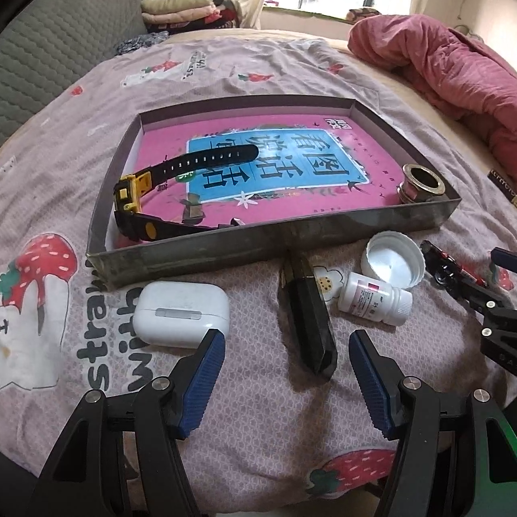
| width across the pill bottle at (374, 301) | 2.7 cm. |
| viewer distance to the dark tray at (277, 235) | 15.3 cm. |
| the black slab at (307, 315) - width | 2.3 cm. |
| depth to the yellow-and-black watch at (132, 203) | 13.3 cm. |
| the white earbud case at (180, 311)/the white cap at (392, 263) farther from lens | The white cap. |
